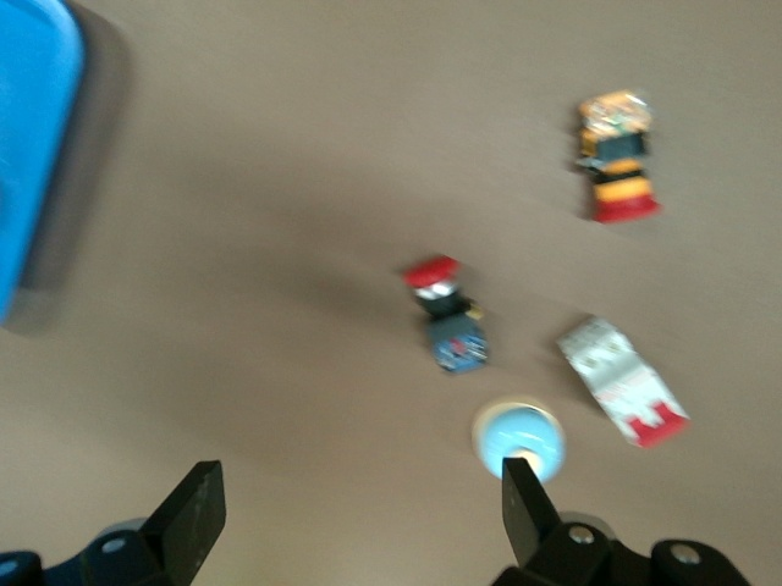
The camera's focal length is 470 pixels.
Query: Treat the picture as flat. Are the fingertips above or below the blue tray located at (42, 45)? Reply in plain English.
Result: The fingertips appear below the blue tray located at (42, 45) in the picture.
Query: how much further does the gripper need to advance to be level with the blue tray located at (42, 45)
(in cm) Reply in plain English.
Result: 19.7 centimetres from the fingertips.
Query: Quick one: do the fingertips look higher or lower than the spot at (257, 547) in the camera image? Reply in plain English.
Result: In the camera image, the fingertips appear higher than the spot at (257, 547).
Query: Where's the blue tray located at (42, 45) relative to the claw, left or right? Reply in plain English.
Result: Confirmed: left.
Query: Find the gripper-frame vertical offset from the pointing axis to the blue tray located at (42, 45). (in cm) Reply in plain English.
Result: Jog 21.5 centimetres up.
